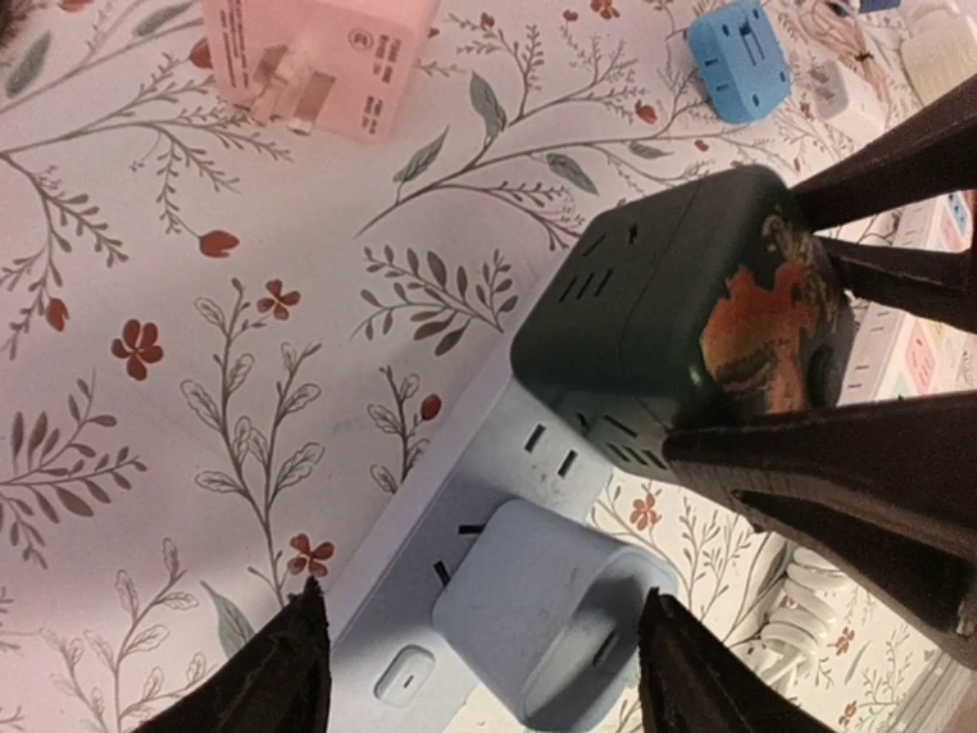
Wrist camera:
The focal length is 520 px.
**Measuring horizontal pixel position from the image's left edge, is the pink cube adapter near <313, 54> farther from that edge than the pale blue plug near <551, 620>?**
no

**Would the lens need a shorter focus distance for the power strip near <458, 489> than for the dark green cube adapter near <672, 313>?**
no

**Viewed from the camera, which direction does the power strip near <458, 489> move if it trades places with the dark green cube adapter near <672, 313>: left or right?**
right

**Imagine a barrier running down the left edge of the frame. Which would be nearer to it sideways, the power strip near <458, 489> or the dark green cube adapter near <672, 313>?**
the power strip

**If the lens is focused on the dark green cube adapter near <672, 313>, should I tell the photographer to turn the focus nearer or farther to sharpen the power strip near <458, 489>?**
farther

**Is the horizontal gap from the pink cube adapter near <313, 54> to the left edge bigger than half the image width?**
no

